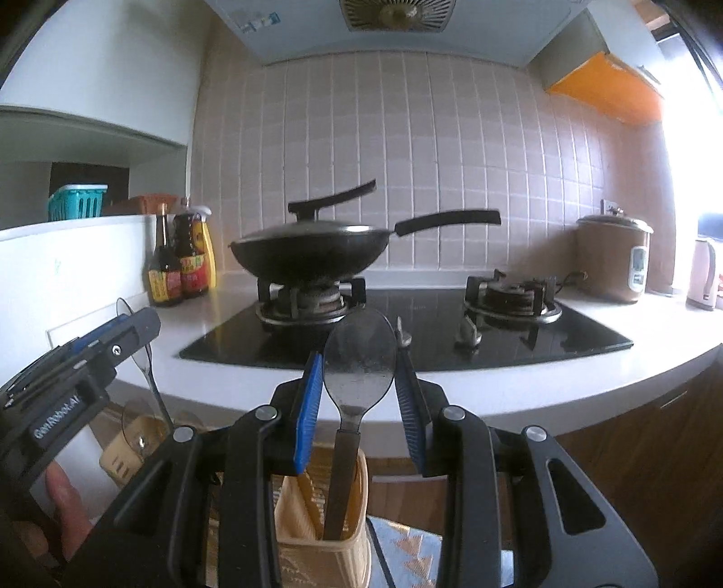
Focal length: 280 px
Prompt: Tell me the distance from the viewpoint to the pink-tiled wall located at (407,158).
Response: About 28.3 inches.

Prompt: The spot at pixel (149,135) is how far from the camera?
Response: Close to 20.9 inches.

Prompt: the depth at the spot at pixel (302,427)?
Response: It's about 2.9 inches away.

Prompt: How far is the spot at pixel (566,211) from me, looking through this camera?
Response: The spot at pixel (566,211) sits about 27.8 inches away.

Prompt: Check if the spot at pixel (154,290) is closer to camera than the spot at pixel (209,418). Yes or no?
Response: No.

